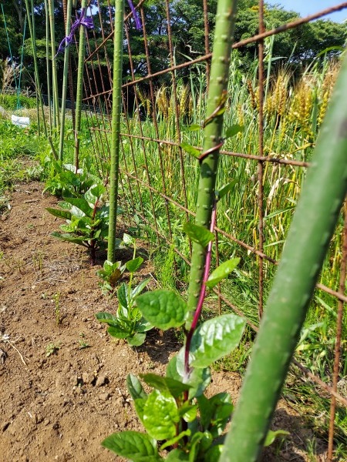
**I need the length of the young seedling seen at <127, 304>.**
7.5 inches

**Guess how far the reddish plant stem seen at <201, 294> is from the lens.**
22.0 inches

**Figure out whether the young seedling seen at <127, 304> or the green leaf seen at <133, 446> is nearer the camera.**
The green leaf

